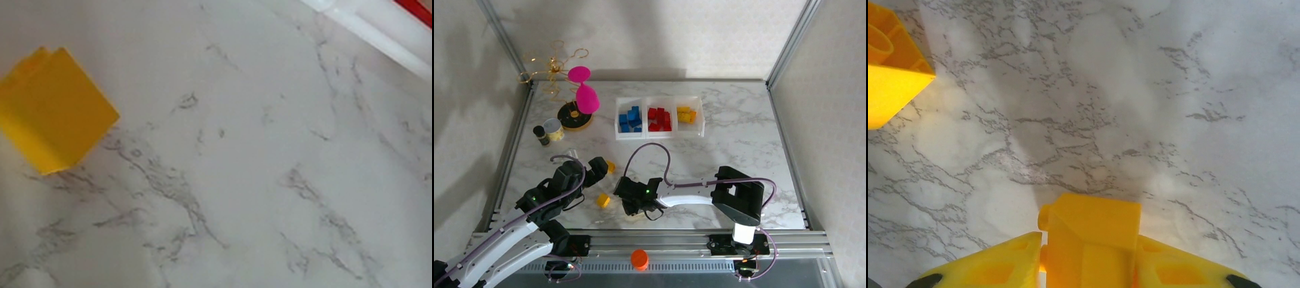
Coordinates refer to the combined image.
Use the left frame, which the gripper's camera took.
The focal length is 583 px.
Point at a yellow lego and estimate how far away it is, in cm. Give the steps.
Location: (49, 109)
Opposite edges: (13, 68), (88, 153)
Size in pixels = sqrt((88 - 13)**2 + (153 - 68)**2) = 113 px
Actual size ~ 4.6 cm
Depth = focal length * actual size / size in pixels = 583 * 4.6 / 113 = 23.7 cm
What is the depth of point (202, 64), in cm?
31.8
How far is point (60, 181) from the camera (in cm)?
25.7
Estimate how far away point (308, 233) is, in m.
0.340
